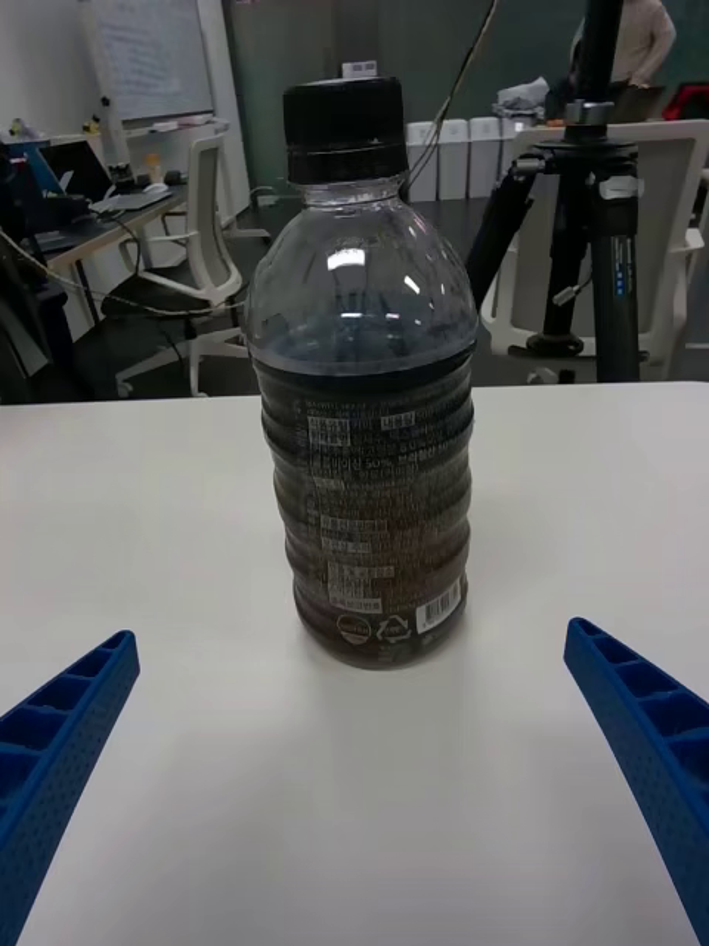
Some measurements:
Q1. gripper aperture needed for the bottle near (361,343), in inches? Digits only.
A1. 2.4

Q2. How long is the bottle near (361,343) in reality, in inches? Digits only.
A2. 6.9

